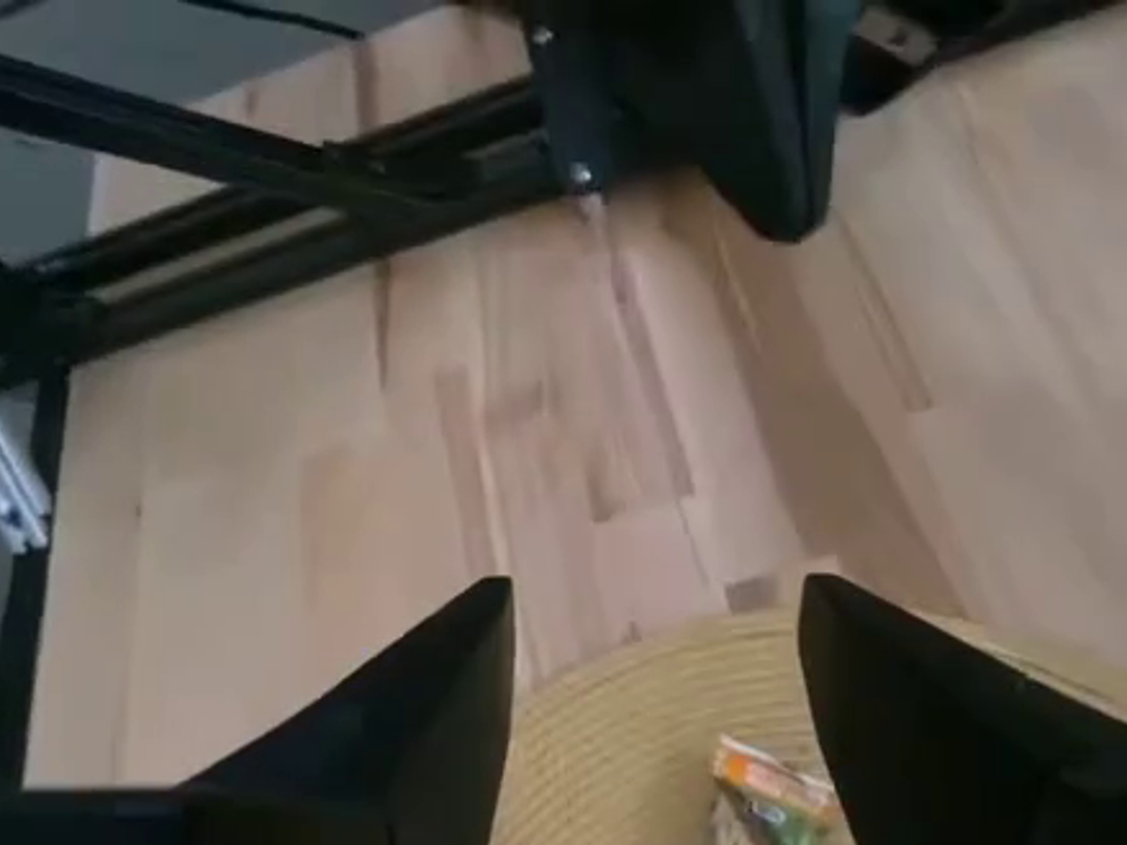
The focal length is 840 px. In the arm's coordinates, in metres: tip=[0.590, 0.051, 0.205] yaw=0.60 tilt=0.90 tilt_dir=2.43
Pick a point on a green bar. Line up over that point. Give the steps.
Green bar: pixel (753, 820)
Where the gripper would land: (791, 803)
Gap right in the image ≈ -0.013 m
Gap up in the image ≈ -0.005 m
Image right, in the arm's axes = (cos(yaw), sin(yaw)) = (cos(0.60), sin(0.60)) = (0.825, 0.565)
Image up, in the arm's axes = (-sin(yaw), cos(yaw)) = (-0.565, 0.825)
Move = gap right × image right + gap up × image up = -0.013 × (0.825, 0.565) + (-0.005) × (-0.565, 0.825) = (-0.008, -0.011) m
Goal = tip + move = (0.590, 0.051) + (-0.008, -0.011) = (0.582, 0.040) m
Length of the move = √((-0.008)² + (-0.011)²) = 0.014 m
Already lined up (within 0.02 m)? 0.014 < 0.02, so yes
